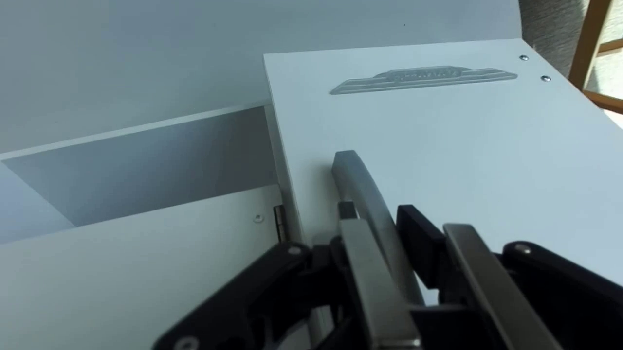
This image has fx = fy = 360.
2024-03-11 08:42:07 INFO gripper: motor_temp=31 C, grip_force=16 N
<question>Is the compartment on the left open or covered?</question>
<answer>The compartment on the left is open.</answer>
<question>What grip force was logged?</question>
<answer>16 N</answer>
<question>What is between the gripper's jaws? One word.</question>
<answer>Handle</answer>
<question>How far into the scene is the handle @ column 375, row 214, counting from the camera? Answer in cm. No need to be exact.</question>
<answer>Around 17 cm</answer>
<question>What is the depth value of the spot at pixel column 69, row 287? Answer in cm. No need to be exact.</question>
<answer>Around 23 cm</answer>
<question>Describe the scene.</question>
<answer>A black and metallic gripper is at a curved grey part on a white panel that has a silver nameplate. To the left is a white unit with an empty recess and a hinged panel below it. A bit of wooden furniture shows in the top right corner.</answer>
